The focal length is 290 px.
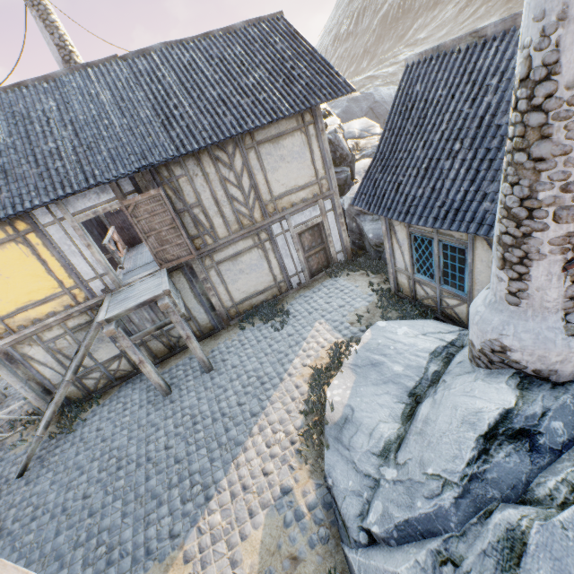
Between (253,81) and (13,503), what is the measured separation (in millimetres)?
13175

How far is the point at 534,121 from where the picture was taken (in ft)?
10.1

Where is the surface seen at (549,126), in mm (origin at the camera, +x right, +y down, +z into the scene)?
(2749, -1678, 3008)

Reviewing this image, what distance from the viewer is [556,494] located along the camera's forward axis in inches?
135

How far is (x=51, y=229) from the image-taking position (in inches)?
300

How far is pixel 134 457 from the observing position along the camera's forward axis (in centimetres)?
718

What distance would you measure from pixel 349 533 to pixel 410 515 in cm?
116

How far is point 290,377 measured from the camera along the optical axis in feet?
25.6

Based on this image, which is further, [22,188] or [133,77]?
[133,77]

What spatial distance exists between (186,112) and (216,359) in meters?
7.50

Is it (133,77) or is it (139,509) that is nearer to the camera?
(139,509)

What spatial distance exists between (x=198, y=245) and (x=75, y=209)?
3.30 metres

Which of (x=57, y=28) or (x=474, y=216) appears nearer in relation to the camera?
(x=474, y=216)

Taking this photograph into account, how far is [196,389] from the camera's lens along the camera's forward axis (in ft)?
27.9

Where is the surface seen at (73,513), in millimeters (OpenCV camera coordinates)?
(-4778, 5080, 6438)

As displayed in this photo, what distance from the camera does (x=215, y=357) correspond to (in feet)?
31.2

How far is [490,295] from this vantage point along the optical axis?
183 inches

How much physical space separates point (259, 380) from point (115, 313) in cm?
415

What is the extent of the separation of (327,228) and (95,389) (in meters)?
9.87

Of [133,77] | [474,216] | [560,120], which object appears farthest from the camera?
[133,77]

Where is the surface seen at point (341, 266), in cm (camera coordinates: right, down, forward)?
(217, -81, 1148)

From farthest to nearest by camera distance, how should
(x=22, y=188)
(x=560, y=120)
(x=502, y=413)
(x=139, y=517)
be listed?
(x=22, y=188), (x=139, y=517), (x=502, y=413), (x=560, y=120)

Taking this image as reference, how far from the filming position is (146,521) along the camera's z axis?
229 inches
